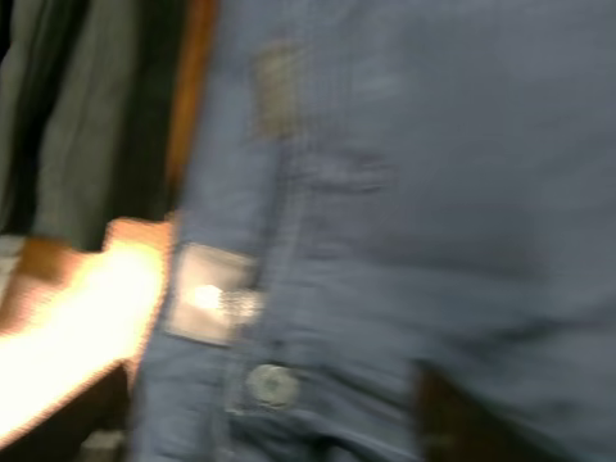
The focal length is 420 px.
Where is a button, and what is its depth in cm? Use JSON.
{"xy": [272, 380], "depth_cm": 19.4}
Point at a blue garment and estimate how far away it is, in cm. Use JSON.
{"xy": [454, 217], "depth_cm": 18.6}
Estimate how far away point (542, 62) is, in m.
0.18
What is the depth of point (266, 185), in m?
0.18
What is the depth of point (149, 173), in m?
0.16
